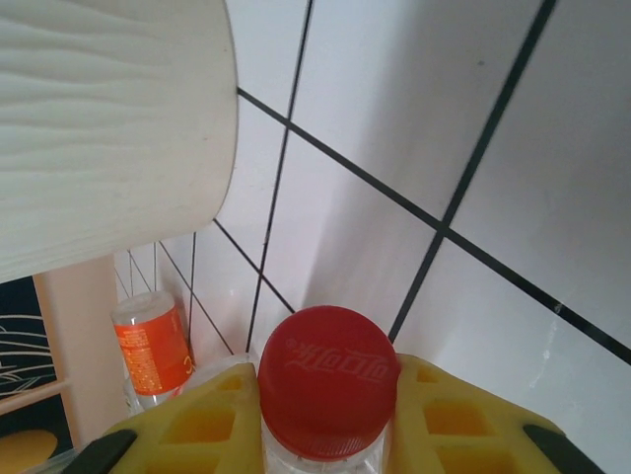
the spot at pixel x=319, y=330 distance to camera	9 centimetres
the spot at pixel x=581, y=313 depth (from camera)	11 centimetres
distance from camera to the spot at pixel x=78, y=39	17 centimetres
